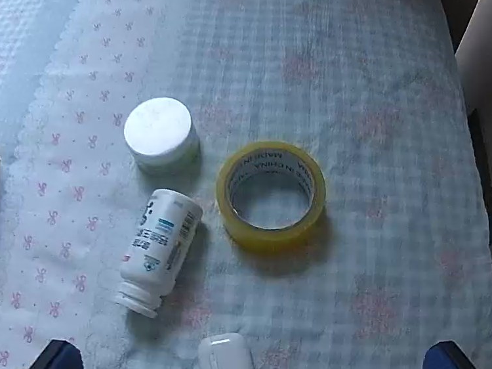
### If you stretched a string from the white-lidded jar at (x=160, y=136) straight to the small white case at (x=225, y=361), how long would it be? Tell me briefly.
Looks like 20.9 cm.

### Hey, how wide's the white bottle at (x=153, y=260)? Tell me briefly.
roughly 4.7 cm

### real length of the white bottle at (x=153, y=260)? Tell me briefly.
Roughly 10.4 cm at its longest.

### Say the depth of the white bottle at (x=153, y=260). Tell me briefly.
Close to 31.7 cm.

